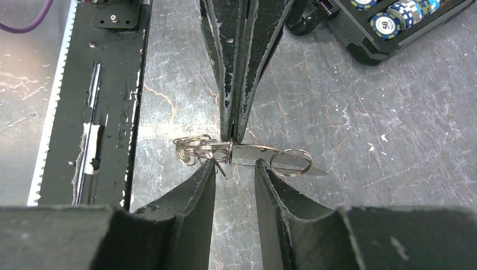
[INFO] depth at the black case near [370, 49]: 12.7 in.
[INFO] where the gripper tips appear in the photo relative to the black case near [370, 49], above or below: Below.
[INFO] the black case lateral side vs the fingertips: Right.
